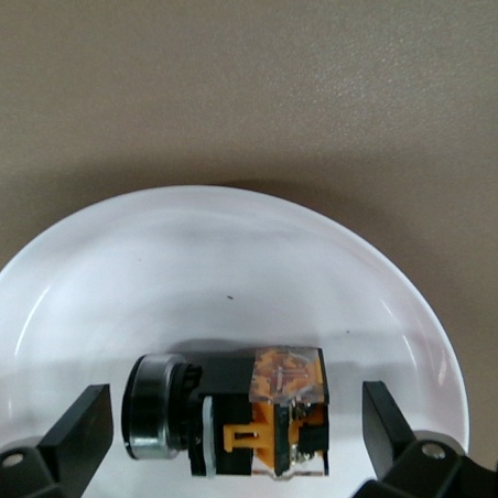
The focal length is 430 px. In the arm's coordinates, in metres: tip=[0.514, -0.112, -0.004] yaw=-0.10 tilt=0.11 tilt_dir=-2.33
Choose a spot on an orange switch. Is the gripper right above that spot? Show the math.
Orange switch: at (229, 415)
Going straight down, the gripper lands at: (236, 390)
Error right in the picture ≈ 0.001 m
Error up in the picture ≈ 0.009 m, ignoring height (the point only appears below the landing spot because of the viewpoint)
Picture right, in the arm's axes = (cos(yaw), sin(yaw)) = (cos(-0.10), sin(-0.10)) = (0.995, -0.100)
Picture up, in the arm's axes = (-sin(yaw), cos(yaw)) = (0.100, 0.995)
Move = error right · picture right + error up · picture up = 0.001 · (0.995, -0.100) + 0.009 · (0.100, 0.995) = (0.002, 0.009) m
Goal = tip + move = (0.514, -0.112) + (0.002, 0.009) = (0.516, -0.103) m
Distance to move = √(0.002² + 0.009²) = 0.009 m
Lined up (within 0.02 m)? 0.009 < 0.02, so yes
